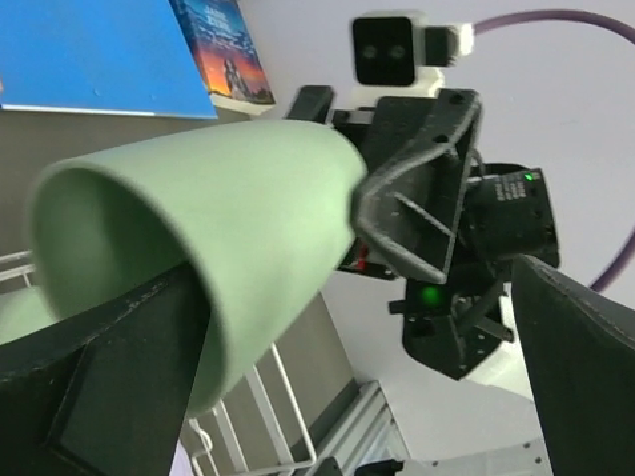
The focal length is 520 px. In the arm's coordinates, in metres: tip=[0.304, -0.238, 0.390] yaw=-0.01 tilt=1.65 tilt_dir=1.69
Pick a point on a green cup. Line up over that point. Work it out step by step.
Green cup: pixel (246, 200)
Going straight down, the gripper lands at: (307, 290)
Offset right in the picture: about -0.035 m
Offset up in the picture: about 0.005 m
Picture right, in the arm's axes = (cos(yaw), sin(yaw)) = (cos(-0.01), sin(-0.01)) = (1.000, -0.010)
Picture up, in the arm's axes = (-sin(yaw), cos(yaw)) = (0.010, 1.000)
Move = offset right * picture right + offset up * picture up = -0.035 * (1.000, -0.010) + 0.005 * (0.010, 1.000) = (-0.035, 0.005) m
Target = tip + move = (0.304, -0.238) + (-0.035, 0.005) = (0.269, -0.233) m
Distance to move = sqrt((-0.035)^2 + 0.005^2) = 0.035 m
Lined up already (within 0.02 m)? 0.035 >= 0.02, so no
